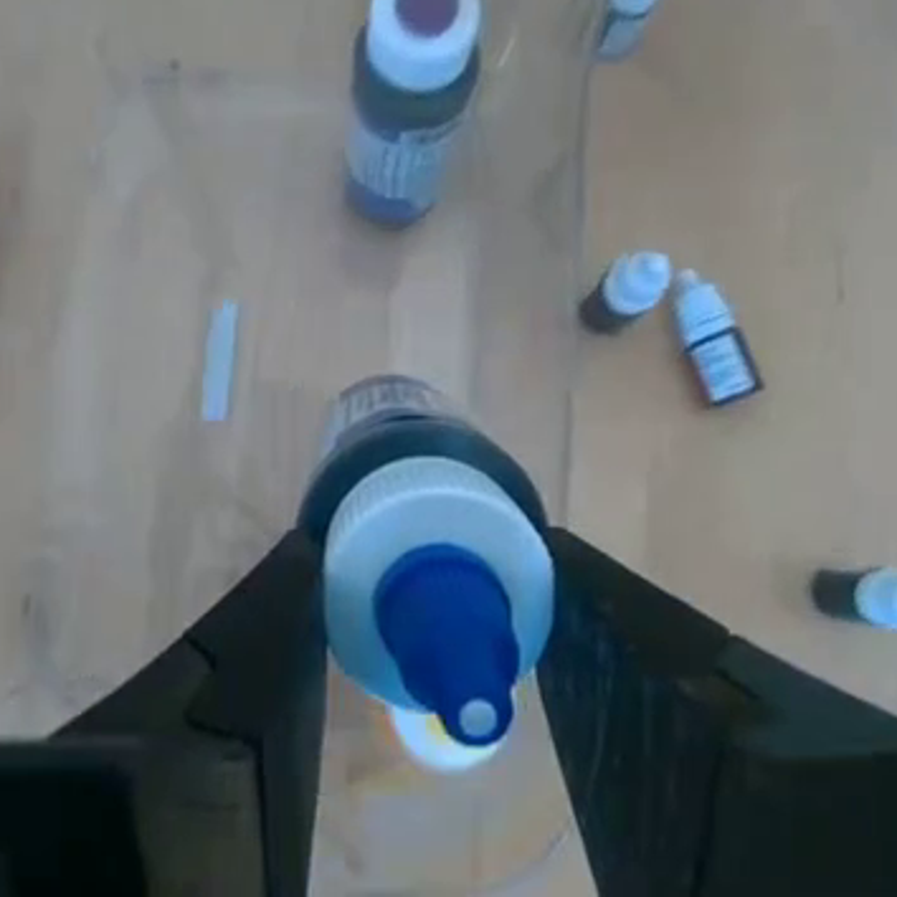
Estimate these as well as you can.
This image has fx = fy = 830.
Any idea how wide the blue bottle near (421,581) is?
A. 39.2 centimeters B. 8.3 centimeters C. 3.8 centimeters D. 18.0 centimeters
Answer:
C
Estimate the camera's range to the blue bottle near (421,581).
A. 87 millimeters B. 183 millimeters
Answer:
A
